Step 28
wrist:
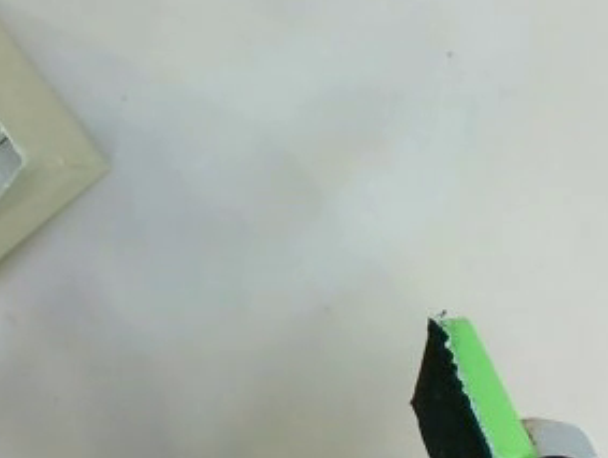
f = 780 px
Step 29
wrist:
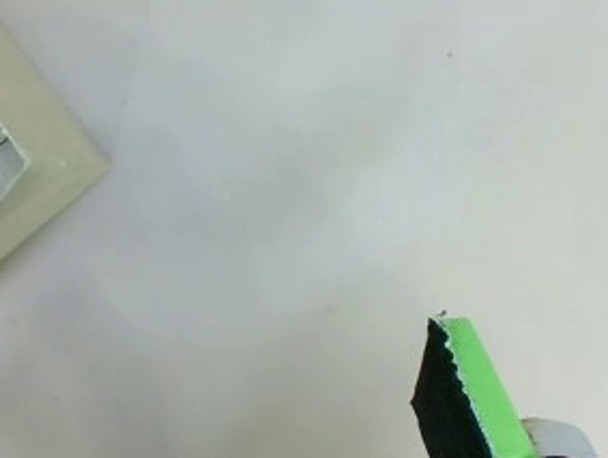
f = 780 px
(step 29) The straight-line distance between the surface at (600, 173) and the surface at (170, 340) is 14.7cm.
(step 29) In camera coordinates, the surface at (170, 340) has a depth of 23.7cm.
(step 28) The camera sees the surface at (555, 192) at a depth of 24.2cm.
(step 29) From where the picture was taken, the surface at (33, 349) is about 23.4cm away.
